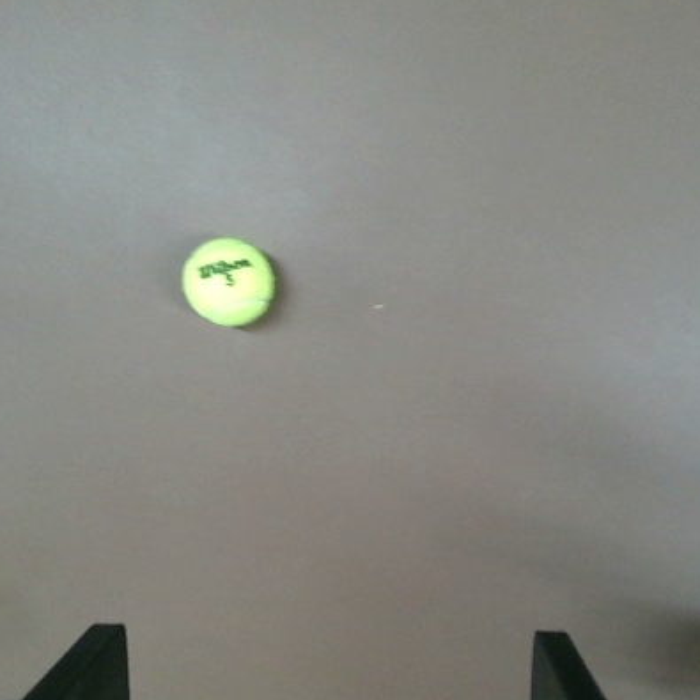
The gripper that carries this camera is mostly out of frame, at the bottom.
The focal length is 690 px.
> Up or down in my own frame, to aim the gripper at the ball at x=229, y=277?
up
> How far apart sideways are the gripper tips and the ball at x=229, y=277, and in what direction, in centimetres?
10.0 left
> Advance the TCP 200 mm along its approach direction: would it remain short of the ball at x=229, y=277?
yes
